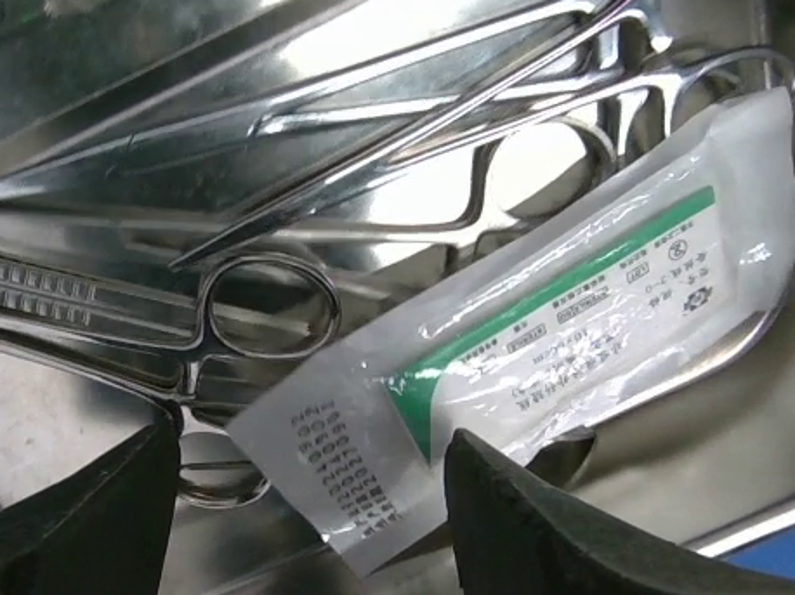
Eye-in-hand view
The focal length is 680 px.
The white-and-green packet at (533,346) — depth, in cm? The camera is 14.6 centimetres from the white-and-green packet at (533,346).
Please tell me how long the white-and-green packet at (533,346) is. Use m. around 0.127 metres
